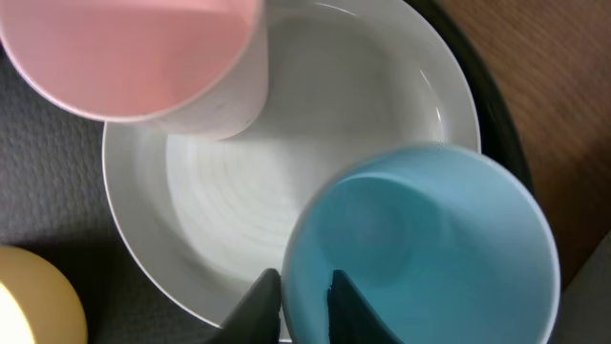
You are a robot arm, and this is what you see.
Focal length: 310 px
At what distance from the camera does the spot at (248, 302) appear, in meters? 0.071 m
Check whether the distance from the camera to the spot at (185, 242) exceeds 0.41 m. Answer yes or no. no
depth of the spot at (558, 213)
I need it in meters. 0.177 m
